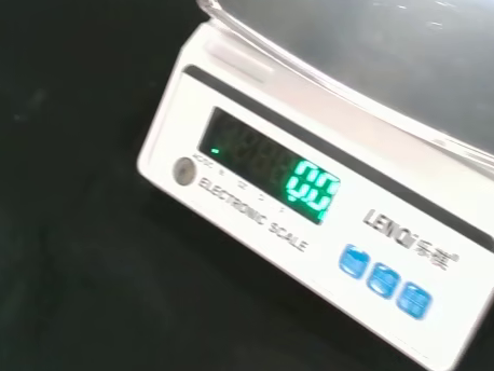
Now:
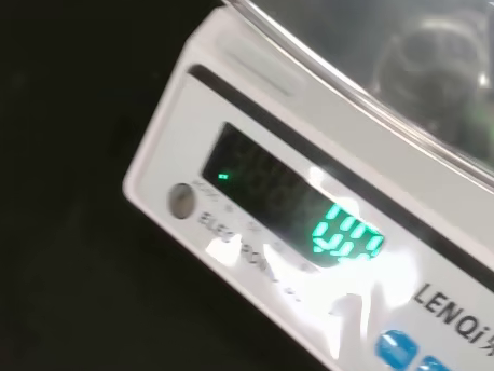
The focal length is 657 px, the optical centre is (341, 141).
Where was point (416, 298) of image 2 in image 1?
[366, 221]
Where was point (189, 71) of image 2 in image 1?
[184, 71]
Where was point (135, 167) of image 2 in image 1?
[145, 150]
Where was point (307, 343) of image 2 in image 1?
[288, 268]
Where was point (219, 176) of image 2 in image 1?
[212, 150]
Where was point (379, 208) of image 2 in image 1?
[336, 160]
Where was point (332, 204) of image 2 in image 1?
[300, 161]
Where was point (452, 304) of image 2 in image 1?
[391, 222]
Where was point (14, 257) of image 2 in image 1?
[47, 232]
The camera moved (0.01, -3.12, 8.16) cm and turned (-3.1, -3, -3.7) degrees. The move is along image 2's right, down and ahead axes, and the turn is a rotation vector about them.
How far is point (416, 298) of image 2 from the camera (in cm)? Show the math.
Same point in image 1: (366, 221)
Lens distortion: small
Corrected for the turn = (366, 221) rotated by (3.1, 3, 3.7) degrees = (396, 188)
Parallax in y = 188 - 298 = -110 px
Pixels from centre = 188 - 141 = 47 px
Depth = (focal length * move down - pixels from centre * move ahead) / parallax = (657 * (-3.12) - 47 * 8.16) / (-110) = (-2049.84 - 383.52) / (-110) = -2433.36 / (-110) = 22.1 cm
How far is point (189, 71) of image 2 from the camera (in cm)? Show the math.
Same point in image 1: (184, 71)
Lens distortion: small
Corrected for the turn = (184, 71) rotated by (3.1, 3, 3.7) degrees = (225, 27)
Parallax in y = 27 - 71 = -44 px
Pixels from centre = 27 - 141 = -114 px
Depth = (focal length * move down - pixels from centre * move ahead) / parallax = (657 * (-3.12) - (-114) * 8.16) / (-44) = (-2049.84 - (-930.24)) / (-44) = -1119.6 / (-44) = 25.4 cm
